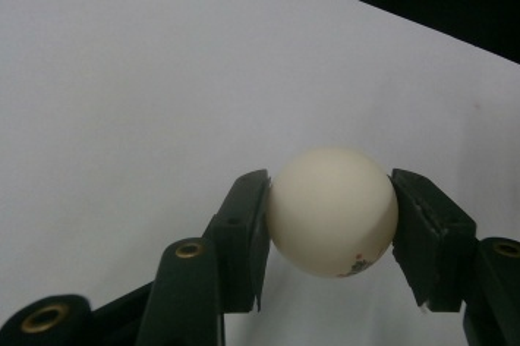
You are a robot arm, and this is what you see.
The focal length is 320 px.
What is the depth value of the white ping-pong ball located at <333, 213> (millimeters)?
Close to 68 mm.
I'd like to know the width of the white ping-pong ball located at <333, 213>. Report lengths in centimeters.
The white ping-pong ball located at <333, 213>: about 3 cm.
